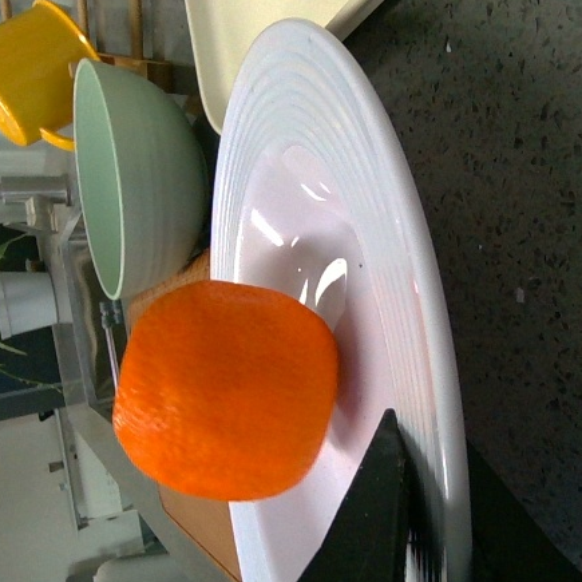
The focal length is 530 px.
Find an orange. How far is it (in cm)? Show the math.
Location: (228, 385)
Edges: (207, 496), (245, 285)
Apparent size = √((245 - 207)² + (496 - 285)²) = 214 px
Physical size ≈ 6.2 cm
Depth = focal length · physical size / apparent size = 530 · 6.2 / 214 = 15.4 cm
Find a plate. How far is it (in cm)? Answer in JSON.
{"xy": [320, 221], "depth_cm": 17.4}
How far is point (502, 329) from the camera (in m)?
0.143
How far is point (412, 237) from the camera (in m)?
0.070
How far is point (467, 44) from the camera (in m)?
0.138
